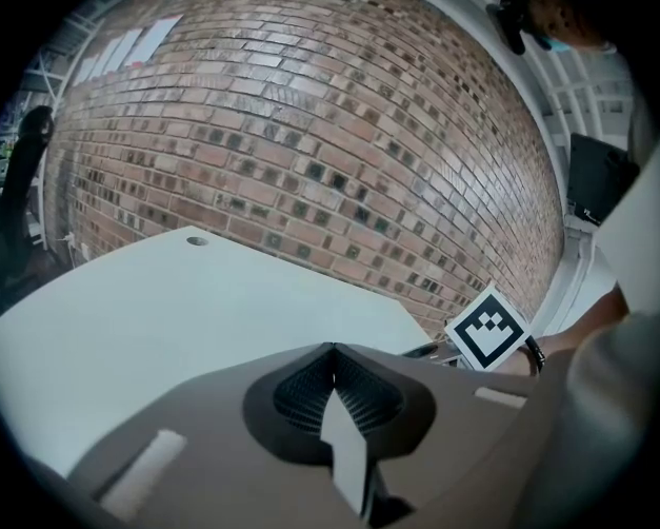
[request] Is the brick wall at 310,134 nearer to the point the photo was taken from than point 459,260? Return a boolean.
[reply] True
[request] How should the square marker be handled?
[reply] Hold it by the edges, keeping the pattern uncovered
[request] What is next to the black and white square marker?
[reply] A person's hand and wrist
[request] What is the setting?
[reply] It is an indoor room with a white table in front of a brick wall.
[request] Tell me the distance between the brick wall at 310,134 and point 318,161. Report lengths in inches. A rough figure will do. Leave out the unit.
[reply] 3
